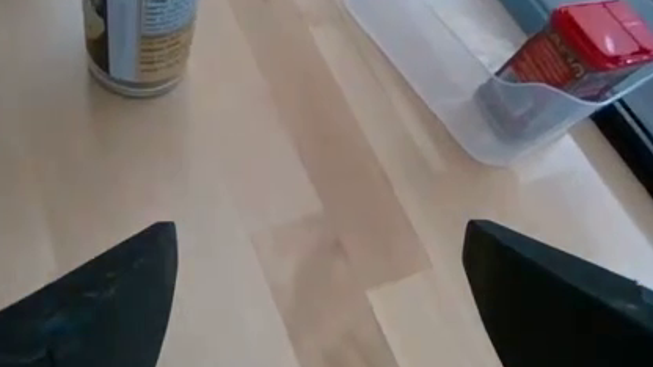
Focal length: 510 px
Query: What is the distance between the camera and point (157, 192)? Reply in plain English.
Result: That's 260 millimeters.
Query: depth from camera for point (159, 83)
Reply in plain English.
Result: Around 277 millimeters.
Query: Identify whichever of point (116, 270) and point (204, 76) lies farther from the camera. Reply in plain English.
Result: That would be point (204, 76).
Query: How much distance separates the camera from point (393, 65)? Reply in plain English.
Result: Point (393, 65) sits about 367 millimeters away.
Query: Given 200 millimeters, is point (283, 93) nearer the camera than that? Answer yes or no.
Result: no
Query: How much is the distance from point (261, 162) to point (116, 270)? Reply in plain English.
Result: The distance is about 212 millimeters.
